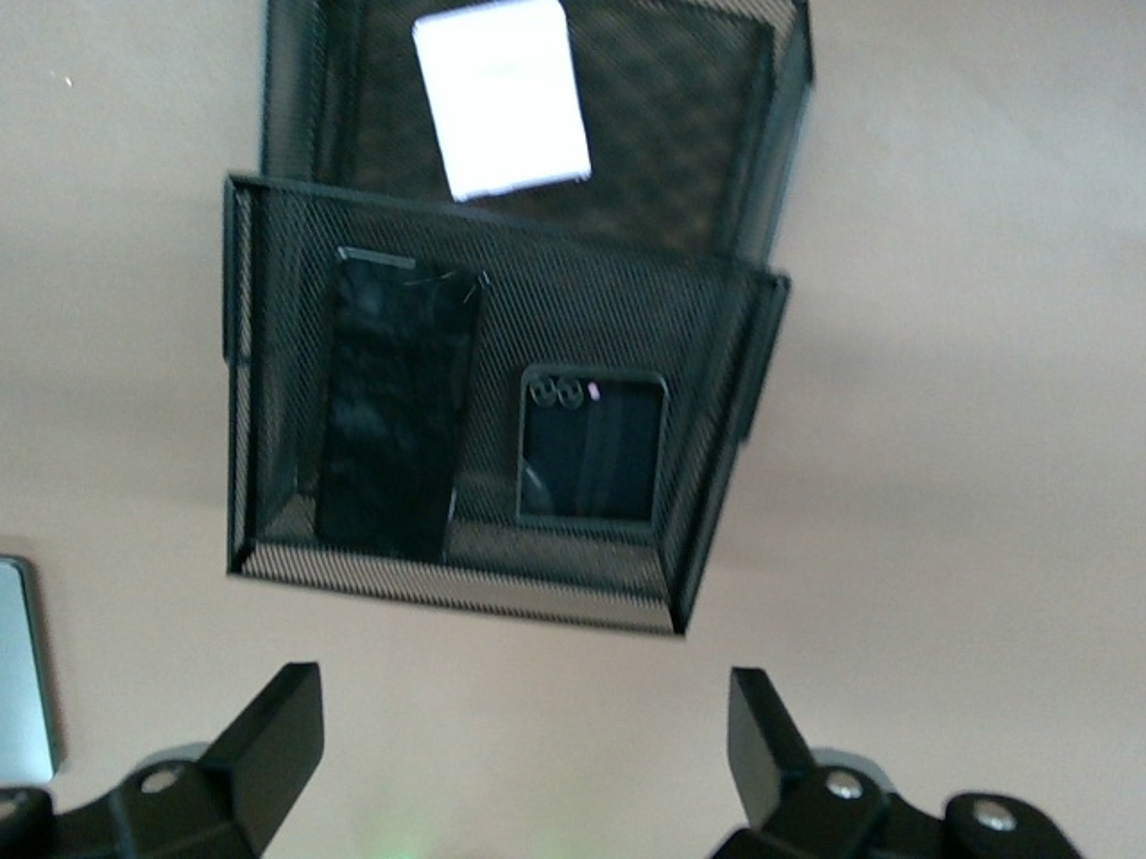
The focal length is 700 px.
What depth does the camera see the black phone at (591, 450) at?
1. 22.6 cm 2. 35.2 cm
2.
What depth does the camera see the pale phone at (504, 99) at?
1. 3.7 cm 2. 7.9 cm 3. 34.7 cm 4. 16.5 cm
3.
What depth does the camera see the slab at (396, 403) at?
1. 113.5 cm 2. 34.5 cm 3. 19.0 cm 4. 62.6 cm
2.
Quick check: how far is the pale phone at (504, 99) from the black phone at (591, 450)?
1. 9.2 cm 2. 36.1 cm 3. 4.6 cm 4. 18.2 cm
4.
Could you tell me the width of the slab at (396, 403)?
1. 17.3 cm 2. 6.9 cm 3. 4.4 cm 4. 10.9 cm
2.
